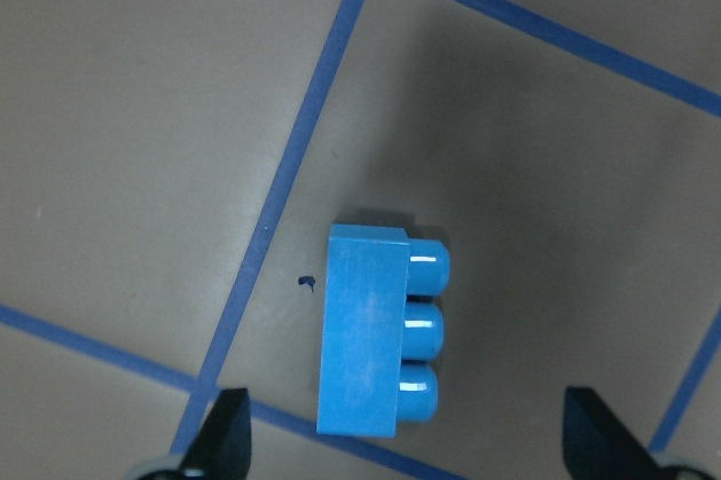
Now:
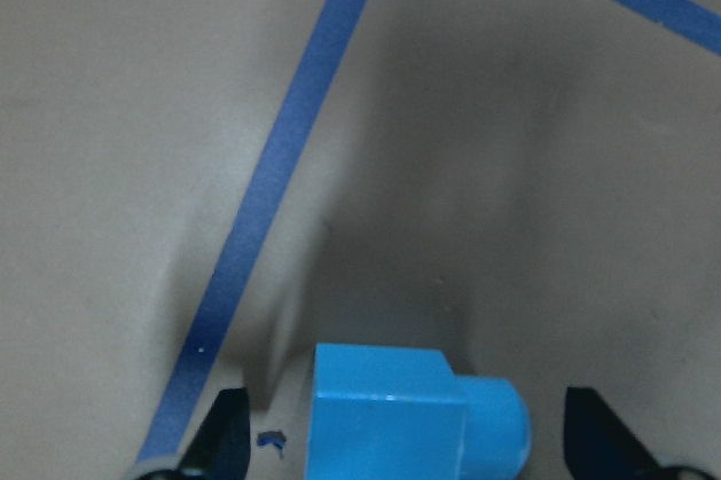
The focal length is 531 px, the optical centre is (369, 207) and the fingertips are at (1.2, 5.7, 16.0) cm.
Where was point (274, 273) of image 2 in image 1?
[306, 183]
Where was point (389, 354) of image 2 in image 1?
[372, 227]
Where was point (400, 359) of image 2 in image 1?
[378, 229]
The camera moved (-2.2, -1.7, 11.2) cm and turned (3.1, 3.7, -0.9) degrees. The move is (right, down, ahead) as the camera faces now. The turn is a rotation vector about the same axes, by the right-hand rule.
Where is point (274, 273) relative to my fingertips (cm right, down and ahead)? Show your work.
Match in image 1: (306, 183)
Lens distortion: small
Corrected for the turn = (306, 183) rotated by (-3.1, -3.7, 0.9) degrees = (271, 210)
Shift in y = 210 − 273 = -63 px
Pixels from centre = 210 − 207 = 3 px
Depth = (focal length × move down − pixels from centre × move ahead) ÷ shift = (531 × (-1.7) − 3 × 11.2) ÷ (-63) = (-902.7 − 33.6) ÷ (-63) = -936.3 ÷ (-63) = 14.9 cm
Right of the camera = (x − centre x) × depth ÷ focal length = (274 − 369) × 14.9 ÷ 531 = -2.7 cm
Down from the camera = (y − centre y) × depth ÷ focal length = (273 − 207) × 14.9 ÷ 531 = 1.9 cm
Offset = (right, down, depth) − fingertips = (-2.7, 1.9, 14.9) − (1.2, 5.7, 16.0) = (-3.9, -3.8, -1.1) cm
Would closing now pinch that exact spot? no
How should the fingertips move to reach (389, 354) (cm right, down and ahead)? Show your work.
Match in image 1: (372, 227)
Lens distortion: small
Corrected for the turn = (372, 227) rotated by (-3.1, -3.7, 0.9) degrees = (337, 256)
Shift in y = 256 − 354 = -98 px
Pixels from centre = 256 − 207 = 49 px
Depth = (focal length × move down − pixels from centre × move ahead) ÷ shift = (531 × (-1.7) − 49 × 11.2) ÷ (-98) = (-902.7 − 548.8) ÷ (-98) = -1451.5 ÷ (-98) = 14.8 cm
Right of the camera = (x − centre x) × depth ÷ focal length = (389 − 369) × 14.8 ÷ 531 = 0.6 cm
Down from the camera = (y − centre y) × depth ÷ focal length = (354 − 207) × 14.8 ÷ 531 = 4.1 cm
Offset = (right, down, depth) − fingertips = (0.6, 4.1, 14.8) − (1.2, 5.7, 16.0) = (-0.6, -1.6, -1.2) cm
Would closing now pinch that exact spot? maybe
